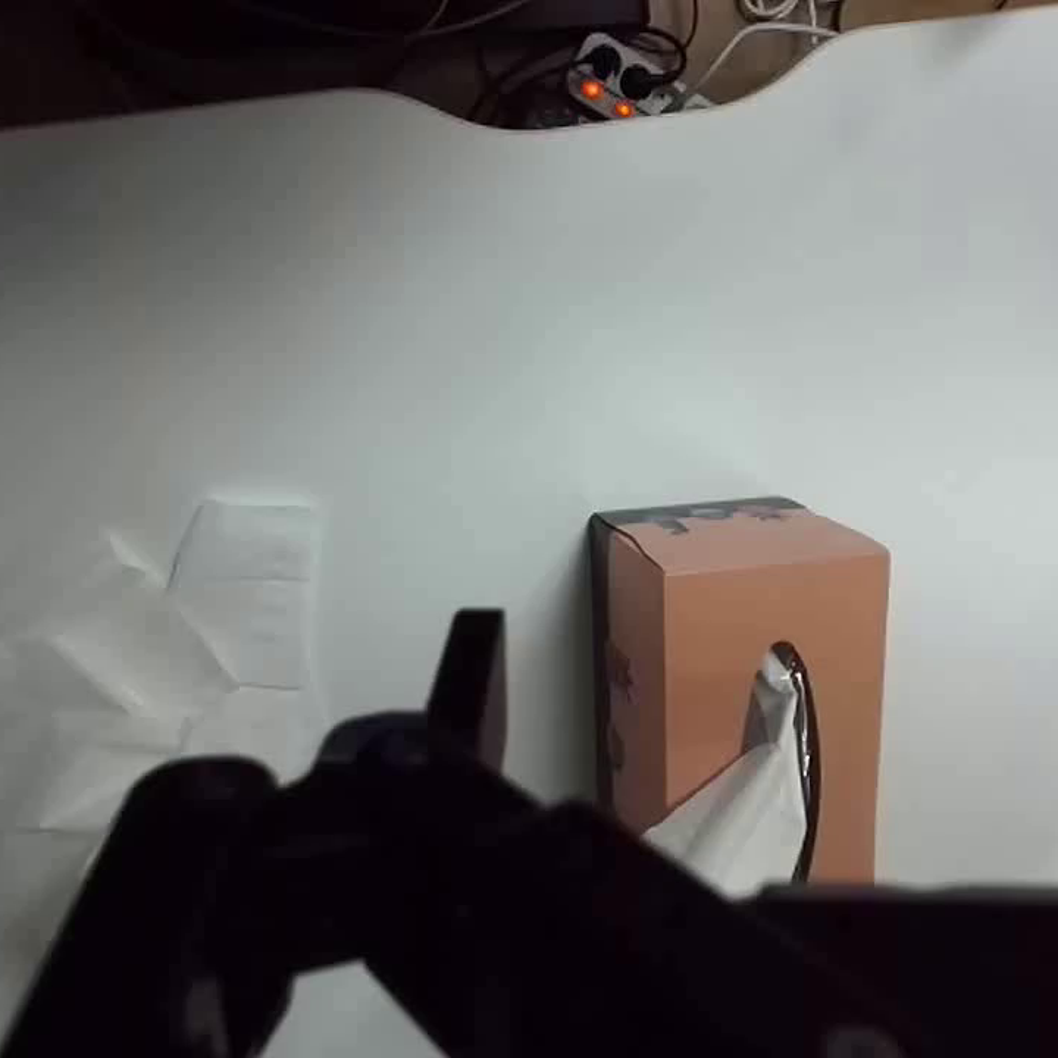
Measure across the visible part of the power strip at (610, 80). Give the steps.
Actual span ~ 5.2 cm
Edges: (576, 59), (662, 111)
Apparent span = sqrt((662 - 576)**2 + (111 - 59)**2) = 100 px
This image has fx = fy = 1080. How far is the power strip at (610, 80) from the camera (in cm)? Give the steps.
Depth = focal length * actual span / apparent span = 1080 * 5.2 / 100 = 56.2 cm
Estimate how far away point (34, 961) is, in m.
0.570
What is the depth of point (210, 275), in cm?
51.3
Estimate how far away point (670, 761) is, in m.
0.507
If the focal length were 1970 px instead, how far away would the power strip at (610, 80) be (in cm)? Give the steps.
Depth = focal length * actual span / apparent span = 1970 * 5.2 / 100 = 102.4 cm
